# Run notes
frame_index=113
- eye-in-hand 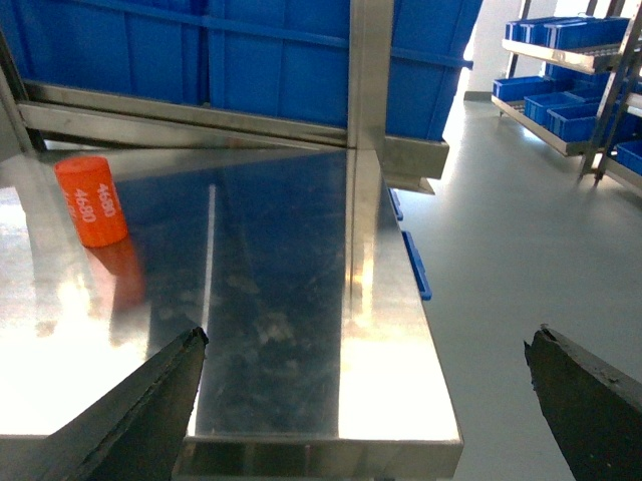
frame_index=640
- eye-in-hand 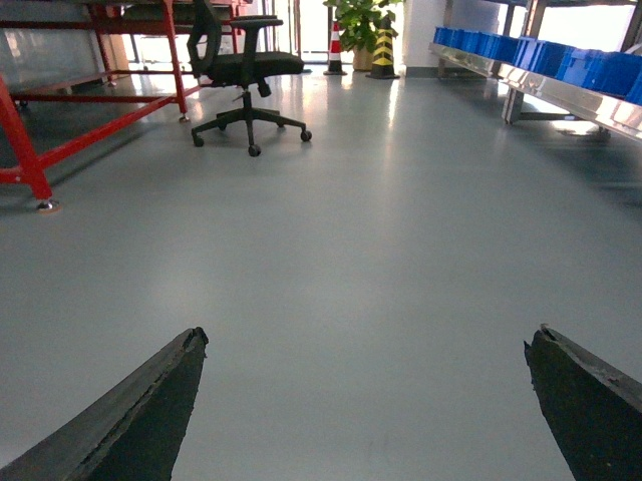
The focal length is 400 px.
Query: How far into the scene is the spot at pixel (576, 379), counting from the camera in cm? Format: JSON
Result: {"value_cm": 8.1}
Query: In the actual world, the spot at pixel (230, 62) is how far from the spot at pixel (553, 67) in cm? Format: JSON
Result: {"value_cm": 158.1}
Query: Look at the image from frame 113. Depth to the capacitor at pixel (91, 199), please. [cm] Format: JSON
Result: {"value_cm": 39.4}
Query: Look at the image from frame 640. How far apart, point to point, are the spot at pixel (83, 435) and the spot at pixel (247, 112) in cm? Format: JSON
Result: {"value_cm": 229.4}
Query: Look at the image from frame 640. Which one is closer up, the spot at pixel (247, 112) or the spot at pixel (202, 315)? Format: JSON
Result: {"value": "spot at pixel (202, 315)"}
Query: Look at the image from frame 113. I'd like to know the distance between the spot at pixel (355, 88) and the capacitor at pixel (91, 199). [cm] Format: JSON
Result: {"value_cm": 44.2}
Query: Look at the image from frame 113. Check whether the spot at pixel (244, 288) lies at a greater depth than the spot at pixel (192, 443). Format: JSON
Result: {"value": true}
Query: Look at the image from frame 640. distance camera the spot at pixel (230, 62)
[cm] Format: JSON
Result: {"value_cm": 192.3}
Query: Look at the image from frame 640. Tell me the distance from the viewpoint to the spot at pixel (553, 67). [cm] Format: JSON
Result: {"value_cm": 197.3}
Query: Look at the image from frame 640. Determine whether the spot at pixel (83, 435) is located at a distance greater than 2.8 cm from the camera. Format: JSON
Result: {"value": true}
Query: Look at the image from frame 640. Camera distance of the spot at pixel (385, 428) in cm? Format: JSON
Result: {"value_cm": 73.6}
